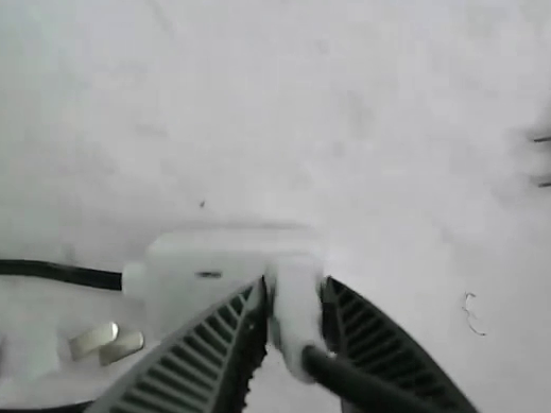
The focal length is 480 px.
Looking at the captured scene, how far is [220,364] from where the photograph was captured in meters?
0.095

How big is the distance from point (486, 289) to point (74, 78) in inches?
5.30

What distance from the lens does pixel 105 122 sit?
136 millimetres

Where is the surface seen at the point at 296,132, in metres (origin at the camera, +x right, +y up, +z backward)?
(0.006, 0.021, -0.133)

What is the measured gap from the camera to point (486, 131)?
0.129 metres

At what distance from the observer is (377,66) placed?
0.125 m

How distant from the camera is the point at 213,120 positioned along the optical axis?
0.134 m

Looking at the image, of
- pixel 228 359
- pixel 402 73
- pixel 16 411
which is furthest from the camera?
pixel 16 411

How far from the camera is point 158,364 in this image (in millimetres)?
91

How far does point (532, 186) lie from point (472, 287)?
36 millimetres

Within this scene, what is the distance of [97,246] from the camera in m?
0.151

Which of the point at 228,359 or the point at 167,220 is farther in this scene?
the point at 167,220

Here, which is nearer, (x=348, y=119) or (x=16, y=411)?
(x=348, y=119)

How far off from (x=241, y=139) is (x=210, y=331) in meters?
0.056

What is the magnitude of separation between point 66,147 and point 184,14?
0.051 meters

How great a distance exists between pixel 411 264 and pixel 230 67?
79mm

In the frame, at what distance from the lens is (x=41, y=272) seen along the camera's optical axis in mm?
154

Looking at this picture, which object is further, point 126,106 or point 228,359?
point 126,106

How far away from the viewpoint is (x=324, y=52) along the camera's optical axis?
0.409 feet

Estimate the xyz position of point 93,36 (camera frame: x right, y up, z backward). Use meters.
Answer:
(-0.047, 0.044, -0.127)

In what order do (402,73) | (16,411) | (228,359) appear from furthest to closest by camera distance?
(16,411) → (402,73) → (228,359)

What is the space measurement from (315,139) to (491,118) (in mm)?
47

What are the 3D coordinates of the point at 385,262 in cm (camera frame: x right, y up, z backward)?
(3.4, -1.7, -14.6)
